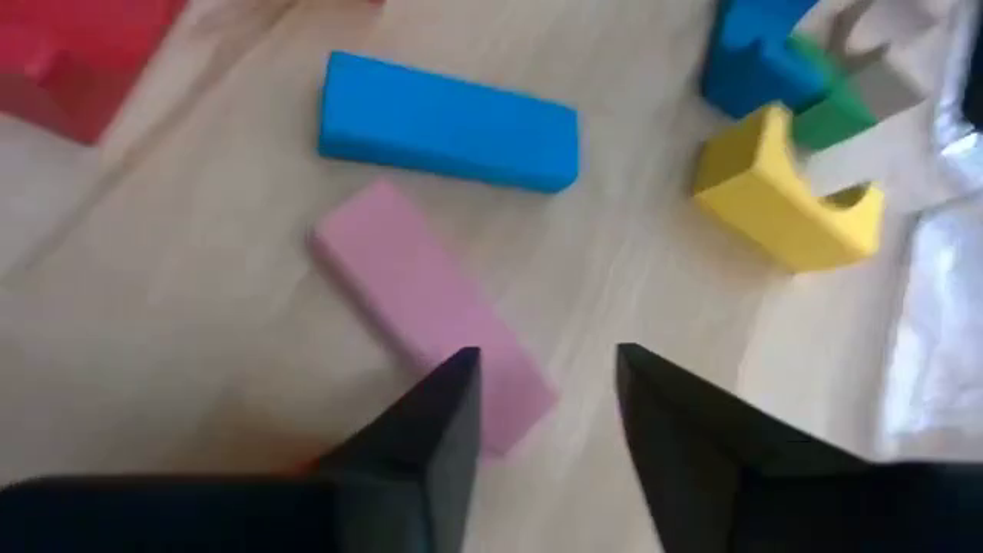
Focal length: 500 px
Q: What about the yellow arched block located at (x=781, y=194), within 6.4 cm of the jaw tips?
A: no
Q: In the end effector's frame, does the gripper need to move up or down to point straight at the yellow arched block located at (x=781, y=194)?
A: up
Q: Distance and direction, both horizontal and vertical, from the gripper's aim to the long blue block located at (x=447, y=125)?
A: 2.4 cm left; 4.7 cm up
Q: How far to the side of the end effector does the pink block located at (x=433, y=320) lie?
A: 2.8 cm left
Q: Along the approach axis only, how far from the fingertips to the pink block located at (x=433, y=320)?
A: 2.9 cm
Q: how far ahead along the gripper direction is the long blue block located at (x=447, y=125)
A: 4.7 cm
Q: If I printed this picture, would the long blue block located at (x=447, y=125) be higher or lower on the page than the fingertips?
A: higher
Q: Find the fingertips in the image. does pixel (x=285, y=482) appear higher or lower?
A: lower
